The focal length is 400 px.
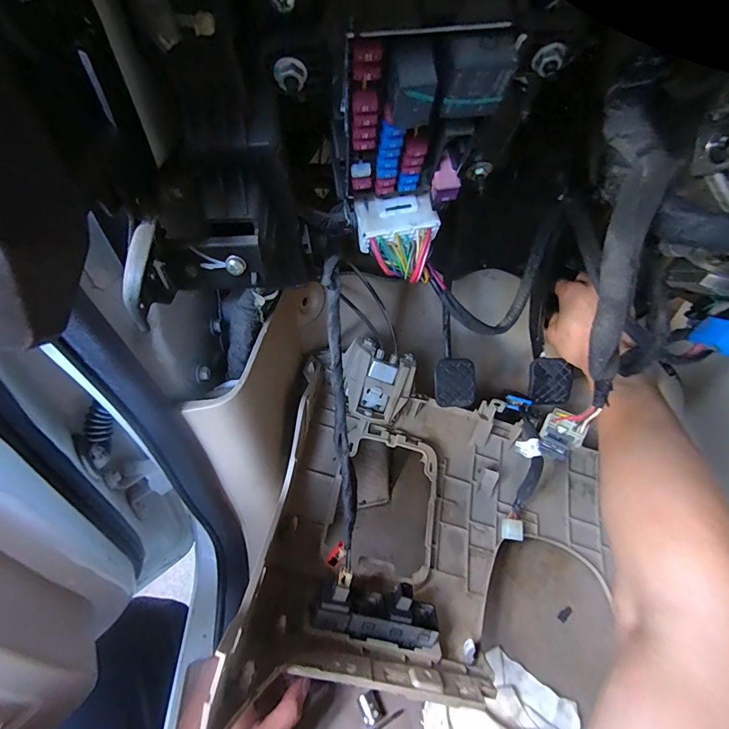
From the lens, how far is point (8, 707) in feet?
0.94

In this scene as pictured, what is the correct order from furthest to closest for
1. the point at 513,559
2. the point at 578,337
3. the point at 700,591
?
the point at 513,559 > the point at 578,337 > the point at 700,591

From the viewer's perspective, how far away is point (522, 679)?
442 mm

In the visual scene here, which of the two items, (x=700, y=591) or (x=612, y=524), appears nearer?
(x=700, y=591)

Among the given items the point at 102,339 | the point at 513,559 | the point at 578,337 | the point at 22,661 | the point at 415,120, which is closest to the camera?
the point at 415,120

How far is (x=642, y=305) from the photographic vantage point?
19.2 centimetres

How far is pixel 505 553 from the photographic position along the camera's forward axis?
0.53 metres

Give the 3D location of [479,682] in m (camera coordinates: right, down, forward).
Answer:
(0.100, 0.276, 0.344)

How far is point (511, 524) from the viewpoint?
0.47 metres

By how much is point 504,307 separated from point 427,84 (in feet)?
1.68

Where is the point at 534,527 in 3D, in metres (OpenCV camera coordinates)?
(0.209, 0.201, 0.488)

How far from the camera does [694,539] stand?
24.3 cm

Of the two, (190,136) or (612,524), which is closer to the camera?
(190,136)

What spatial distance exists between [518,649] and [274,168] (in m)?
0.55

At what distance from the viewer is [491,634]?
0.47 meters

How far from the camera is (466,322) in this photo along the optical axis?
0.33 m

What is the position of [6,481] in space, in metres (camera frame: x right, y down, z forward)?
(-0.252, 0.083, 0.279)

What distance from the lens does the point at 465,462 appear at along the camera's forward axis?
0.51 m

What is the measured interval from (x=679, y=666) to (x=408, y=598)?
0.666 ft

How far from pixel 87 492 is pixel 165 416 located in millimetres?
184

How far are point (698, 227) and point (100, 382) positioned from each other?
0.30 meters

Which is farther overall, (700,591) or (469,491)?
(469,491)

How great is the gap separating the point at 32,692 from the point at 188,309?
0.31 meters
